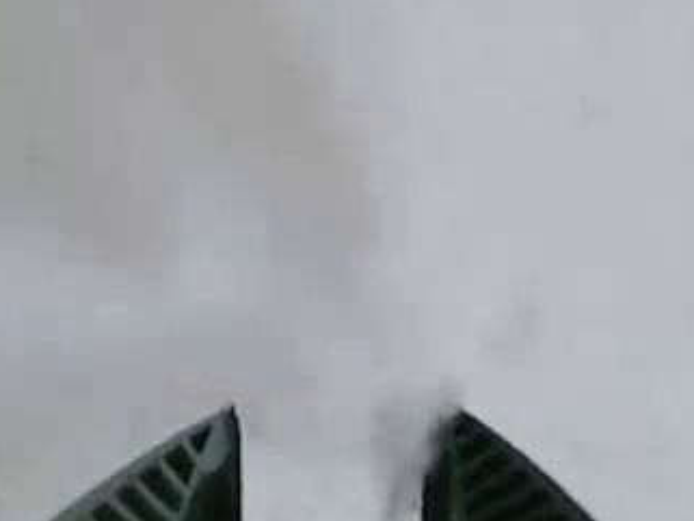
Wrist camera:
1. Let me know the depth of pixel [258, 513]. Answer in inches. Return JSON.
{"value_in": 6.3}
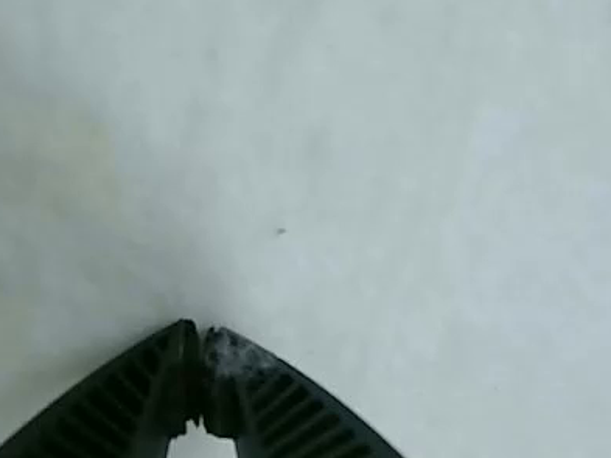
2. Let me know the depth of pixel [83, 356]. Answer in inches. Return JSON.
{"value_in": 5.2}
